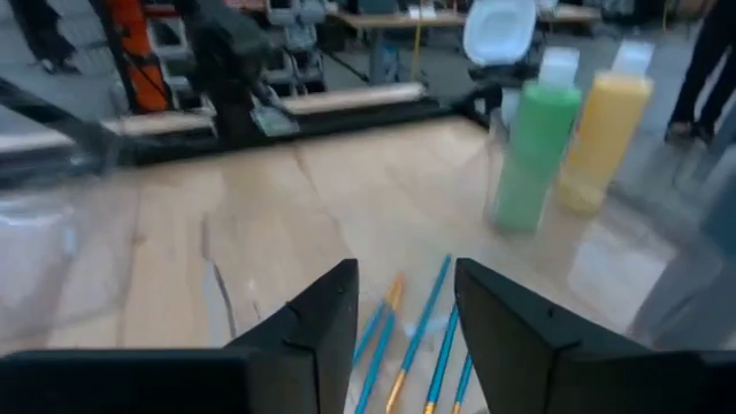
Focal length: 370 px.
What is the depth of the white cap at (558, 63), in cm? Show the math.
True size: about 3.2 cm
Edges: (555, 86), (562, 47)
Size in the image = sqrt((562 - 555)^2 + (86 - 47)^2) = 40 px
Depth = focal length * true size / size in the image = 370 * 3.2 / 40 = 29.6 cm
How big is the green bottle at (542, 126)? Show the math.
True size: about 17.1 cm
Edges: (511, 230), (566, 48)
Size in the image = sqrt((566 - 511)^2 + (230 - 48)^2) = 190 px
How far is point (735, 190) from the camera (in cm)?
21.1
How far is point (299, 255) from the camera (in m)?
0.344
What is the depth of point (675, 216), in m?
0.380
